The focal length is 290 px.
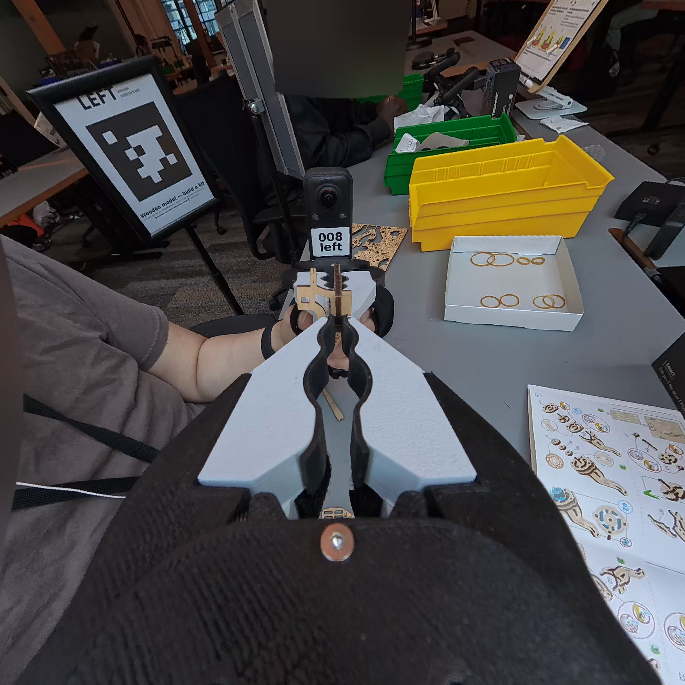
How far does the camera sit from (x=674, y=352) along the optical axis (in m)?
0.310

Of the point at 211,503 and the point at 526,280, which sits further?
the point at 526,280

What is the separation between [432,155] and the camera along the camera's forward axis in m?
0.670

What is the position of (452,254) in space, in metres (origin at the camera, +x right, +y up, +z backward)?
(0.209, 0.166, -0.545)

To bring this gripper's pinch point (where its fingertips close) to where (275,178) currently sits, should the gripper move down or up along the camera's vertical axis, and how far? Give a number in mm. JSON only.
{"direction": "up", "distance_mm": 421}

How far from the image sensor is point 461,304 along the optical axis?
0.461 m

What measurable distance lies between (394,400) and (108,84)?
85.3 centimetres

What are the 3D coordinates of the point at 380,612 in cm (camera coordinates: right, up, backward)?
(0.6, -4.0, -4.3)

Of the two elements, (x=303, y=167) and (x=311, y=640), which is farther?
(x=303, y=167)

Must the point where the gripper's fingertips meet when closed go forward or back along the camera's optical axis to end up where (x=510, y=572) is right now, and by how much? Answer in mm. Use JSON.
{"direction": "back", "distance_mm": 107}

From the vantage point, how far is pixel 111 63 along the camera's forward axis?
3845 millimetres

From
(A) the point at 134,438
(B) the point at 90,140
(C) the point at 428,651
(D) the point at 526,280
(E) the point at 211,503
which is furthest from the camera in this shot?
(B) the point at 90,140

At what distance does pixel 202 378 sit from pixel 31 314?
0.631ft

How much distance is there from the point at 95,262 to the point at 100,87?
8.200 feet

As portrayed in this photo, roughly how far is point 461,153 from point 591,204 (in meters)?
0.265

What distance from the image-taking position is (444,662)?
3.8cm

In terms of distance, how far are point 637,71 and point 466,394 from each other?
4.969m

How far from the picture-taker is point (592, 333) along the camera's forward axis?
1.261 feet

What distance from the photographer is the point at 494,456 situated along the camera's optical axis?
0.069 meters

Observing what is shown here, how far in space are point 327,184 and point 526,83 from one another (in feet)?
3.575

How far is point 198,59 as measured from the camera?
73.87 inches

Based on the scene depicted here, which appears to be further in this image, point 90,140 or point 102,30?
point 102,30

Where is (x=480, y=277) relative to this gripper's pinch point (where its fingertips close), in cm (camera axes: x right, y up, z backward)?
(23.7, 9.9, -34.0)

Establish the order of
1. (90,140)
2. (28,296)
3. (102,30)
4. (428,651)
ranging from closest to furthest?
(428,651), (28,296), (90,140), (102,30)

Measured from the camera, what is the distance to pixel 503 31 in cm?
398.1

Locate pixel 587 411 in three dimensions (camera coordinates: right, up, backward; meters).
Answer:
(0.271, -0.077, -0.318)

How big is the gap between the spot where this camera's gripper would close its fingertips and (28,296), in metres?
0.311
